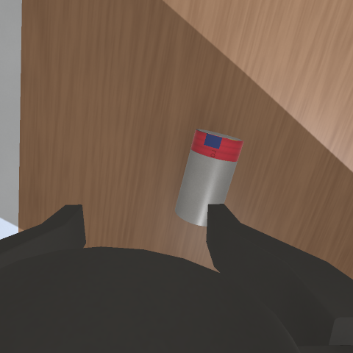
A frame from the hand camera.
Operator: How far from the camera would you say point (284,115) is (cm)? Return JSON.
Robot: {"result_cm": 17.4}
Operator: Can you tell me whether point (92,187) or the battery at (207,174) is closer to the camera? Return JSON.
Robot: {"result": "battery at (207,174)"}
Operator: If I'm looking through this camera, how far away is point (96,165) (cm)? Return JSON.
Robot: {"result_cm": 18.2}
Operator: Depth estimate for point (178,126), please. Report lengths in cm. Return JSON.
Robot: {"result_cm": 17.5}
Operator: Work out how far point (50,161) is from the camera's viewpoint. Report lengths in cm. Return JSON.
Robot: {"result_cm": 18.1}
